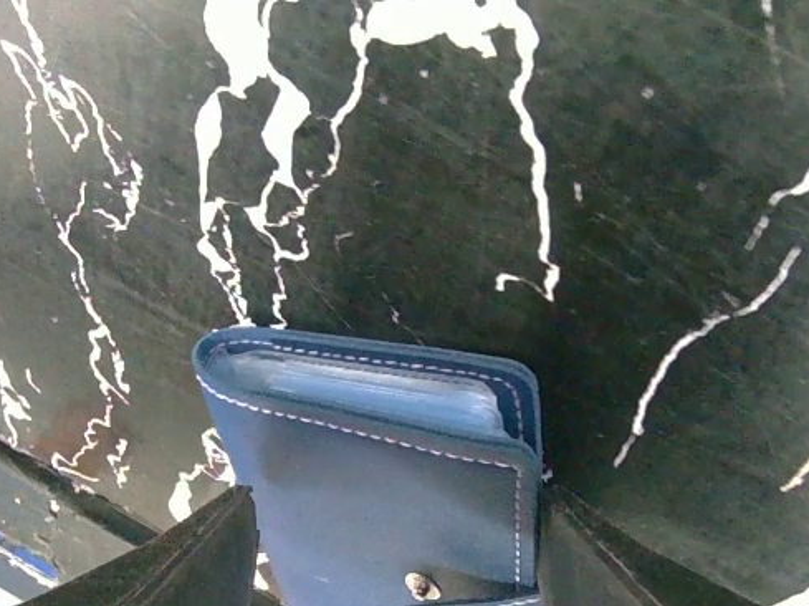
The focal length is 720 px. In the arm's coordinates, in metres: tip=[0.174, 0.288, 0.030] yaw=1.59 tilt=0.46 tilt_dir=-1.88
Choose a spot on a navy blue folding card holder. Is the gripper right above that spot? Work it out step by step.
Navy blue folding card holder: at (379, 431)
Where the gripper would land: (394, 496)
Gap right in the picture ≈ -0.002 m
Gap up in the picture ≈ 0.020 m
Picture right, in the arm's axes = (cos(yaw), sin(yaw)) = (cos(1.59), sin(1.59)) = (-0.019, 1.000)
Picture up, in the arm's axes = (-sin(yaw), cos(yaw)) = (-1.000, -0.019)
Move = gap right * picture right + gap up * picture up = -0.002 * (-0.019, 1.000) + 0.020 * (-1.000, -0.019) = (-0.020, -0.002) m
Target = tip + move = (0.174, 0.288) + (-0.020, -0.002) = (0.154, 0.286) m
Distance to move = sqrt((-0.020)^2 + (-0.002)^2) = 0.02010 m
Lined up (within 0.02 m)? 0.02010 >= 0.02, so no
